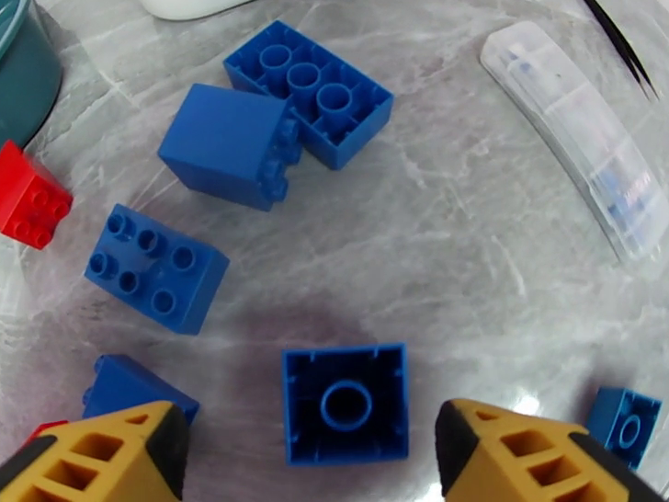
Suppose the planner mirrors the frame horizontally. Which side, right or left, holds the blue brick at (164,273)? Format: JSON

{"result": "right"}

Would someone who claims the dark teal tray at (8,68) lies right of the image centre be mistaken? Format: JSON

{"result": "yes"}

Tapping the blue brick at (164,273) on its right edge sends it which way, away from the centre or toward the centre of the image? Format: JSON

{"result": "away from the centre"}

